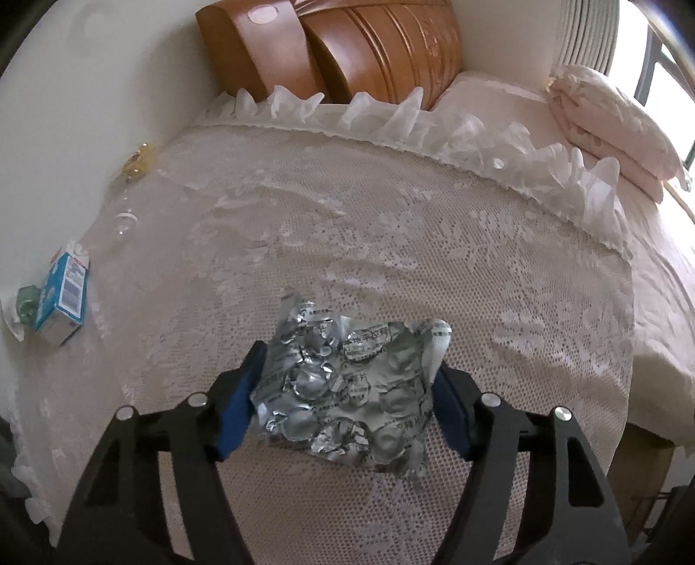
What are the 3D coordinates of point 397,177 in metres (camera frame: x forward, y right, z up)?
(0.187, 0.041, 0.079)

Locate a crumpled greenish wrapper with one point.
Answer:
(26, 304)

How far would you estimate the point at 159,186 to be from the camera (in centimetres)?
25.0

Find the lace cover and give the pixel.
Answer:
[391, 244]

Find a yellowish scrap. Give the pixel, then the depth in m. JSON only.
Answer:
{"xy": [139, 163], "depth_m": 0.257}

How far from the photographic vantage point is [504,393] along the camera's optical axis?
4.24 inches

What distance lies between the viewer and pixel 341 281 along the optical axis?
15.2 cm

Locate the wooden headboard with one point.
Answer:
(348, 48)

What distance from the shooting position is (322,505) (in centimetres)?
9.6

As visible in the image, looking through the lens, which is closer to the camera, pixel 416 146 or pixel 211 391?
pixel 211 391

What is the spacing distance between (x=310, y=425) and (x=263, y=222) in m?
0.14

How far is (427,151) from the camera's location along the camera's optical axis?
0.20 metres

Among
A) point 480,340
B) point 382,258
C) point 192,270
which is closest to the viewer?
point 480,340

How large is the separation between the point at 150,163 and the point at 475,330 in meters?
0.41

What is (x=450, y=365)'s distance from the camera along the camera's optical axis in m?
0.12

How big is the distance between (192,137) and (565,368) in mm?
467

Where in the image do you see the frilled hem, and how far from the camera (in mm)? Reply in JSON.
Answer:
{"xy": [391, 117], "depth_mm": 221}

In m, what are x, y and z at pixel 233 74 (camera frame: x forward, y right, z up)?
(0.289, -0.165, 0.319)

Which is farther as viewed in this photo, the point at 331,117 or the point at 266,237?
the point at 331,117

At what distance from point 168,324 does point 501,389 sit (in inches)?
8.20

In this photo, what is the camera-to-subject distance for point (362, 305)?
0.471ft

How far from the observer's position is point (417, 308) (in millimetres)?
138
